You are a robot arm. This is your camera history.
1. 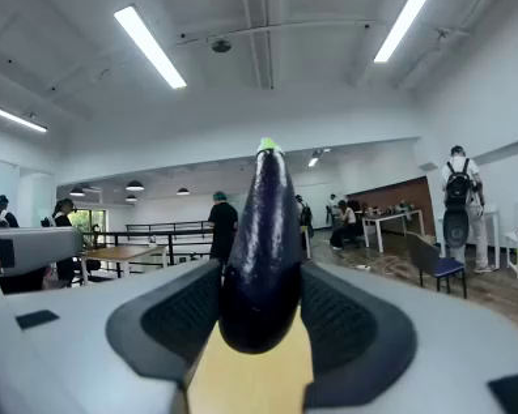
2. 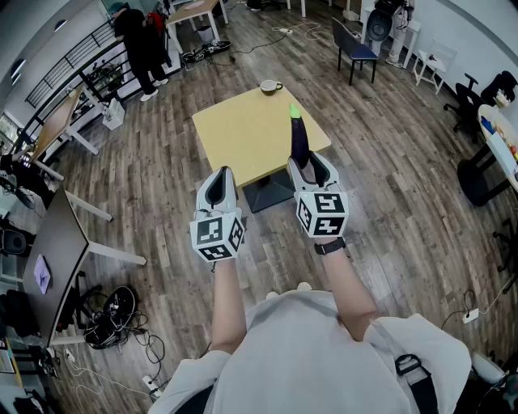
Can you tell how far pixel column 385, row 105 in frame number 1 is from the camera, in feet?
10.2 ft
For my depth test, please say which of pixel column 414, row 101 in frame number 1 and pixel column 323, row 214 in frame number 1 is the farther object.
Pixel column 323, row 214 in frame number 1
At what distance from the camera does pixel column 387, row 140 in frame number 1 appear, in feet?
10.2 ft
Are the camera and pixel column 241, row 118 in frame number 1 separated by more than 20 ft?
Nope
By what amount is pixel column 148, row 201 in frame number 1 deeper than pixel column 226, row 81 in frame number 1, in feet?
10.7 ft
